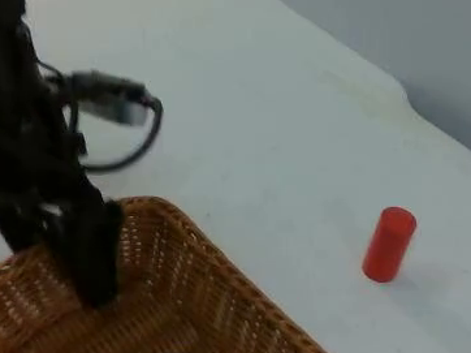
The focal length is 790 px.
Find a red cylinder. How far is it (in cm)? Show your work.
Location: (397, 223)
Endpoints: (372, 237), (405, 250)
Apparent size = sqrt((405 - 372)^2 + (250 - 237)^2) = 35 px
Actual size: about 2.7 cm
Distance from the camera = focal length * actual size / apparent size = 790 * 2.7 / 35 = 60.9 cm
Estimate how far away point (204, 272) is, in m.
0.565
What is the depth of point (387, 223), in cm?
62.0
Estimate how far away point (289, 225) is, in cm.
69.0
